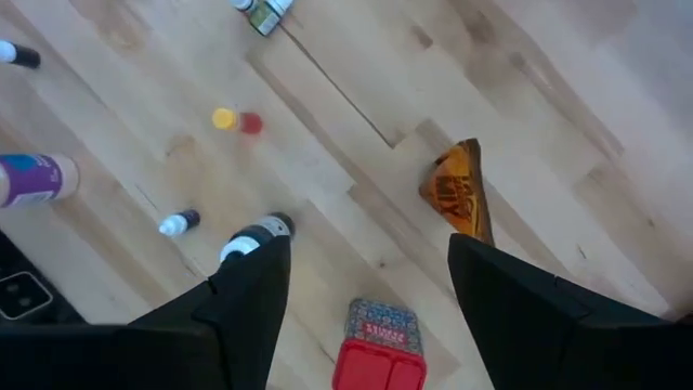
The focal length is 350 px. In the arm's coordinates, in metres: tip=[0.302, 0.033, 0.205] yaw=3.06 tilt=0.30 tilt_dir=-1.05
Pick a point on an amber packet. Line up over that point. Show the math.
Amber packet: at (458, 190)
Where the gripper would land: (397, 185)
Offset right in the image: about 0.045 m
Offset up in the image: about 0.004 m
Image right, in the arm's axes = (cos(yaw), sin(yaw)) = (cos(3.06), sin(3.06)) = (-0.997, 0.082)
Image up, in the arm's axes = (-sin(yaw), cos(yaw)) = (-0.082, -0.997)
Move = offset right * image right + offset up * image up = 0.045 * (-0.997, 0.082) + 0.004 * (-0.082, -0.997) = (-0.045, 0.000) m
New position = tip + move = (0.302, 0.033) + (-0.045, 0.000) = (0.257, 0.033) m
Distance to move = sqrt((-0.045)^2 + 0.000^2) = 0.045 m
Already lined up (within 0.02 m)? 0.045 >= 0.02, so no
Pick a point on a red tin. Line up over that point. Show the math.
Red tin: at (373, 349)
Where the gripper would land: (397, 185)
Offset right in the image: about -0.014 m
Offset up in the image: about -0.114 m
Image right, in the arm's axes = (cos(yaw), sin(yaw)) = (cos(3.06), sin(3.06)) = (-0.997, 0.082)
Image up, in the arm's axes = (-sin(yaw), cos(yaw)) = (-0.082, -0.997)
Move = offset right * image right + offset up * image up = -0.014 * (-0.997, 0.082) + (-0.114) * (-0.082, -0.997) = (0.023, 0.113) m
New position = tip + move = (0.302, 0.033) + (0.023, 0.113) = (0.325, 0.146) m
Distance to move = sqrt(0.023^2 + 0.113^2) = 0.115 m
Already lined up (within 0.02 m)? 0.115 >= 0.02, so no
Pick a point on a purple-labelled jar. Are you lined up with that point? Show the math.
Purple-labelled jar: at (35, 178)
Where the gripper would land: (397, 185)
Offset right in the image: about -0.317 m
Offset up in the image: about 0.007 m
Image right, in the arm's axes = (cos(yaw), sin(yaw)) = (cos(3.06), sin(3.06)) = (-0.997, 0.082)
Image up, in the arm's axes = (-sin(yaw), cos(yaw)) = (-0.082, -0.997)
Move = offset right * image right + offset up * image up = -0.317 * (-0.997, 0.082) + 0.007 * (-0.082, -0.997) = (0.315, -0.033) m
New position = tip + move = (0.302, 0.033) + (0.315, -0.033) = (0.617, 0.000) m
Distance to move = sqrt(0.315^2 + (-0.033)^2) = 0.317 m
Lined up (within 0.02 m)? 0.317 >= 0.02, so no
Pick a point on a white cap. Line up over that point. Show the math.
White cap: at (181, 221)
Where the gripper would land: (397, 185)
Offset right in the image: about -0.190 m
Offset up in the image: about -0.032 m
Image right, in the arm's axes = (cos(yaw), sin(yaw)) = (cos(3.06), sin(3.06)) = (-0.997, 0.082)
Image up, in the arm's axes = (-sin(yaw), cos(yaw)) = (-0.082, -0.997)
Move = offset right * image right + offset up * image up = -0.190 * (-0.997, 0.082) + (-0.032) * (-0.082, -0.997) = (0.192, 0.016) m
New position = tip + move = (0.302, 0.033) + (0.192, 0.016) = (0.494, 0.049) m
Distance to move = sqrt(0.192^2 + 0.016^2) = 0.193 m
Already lined up (within 0.02 m)? 0.193 >= 0.02, so no
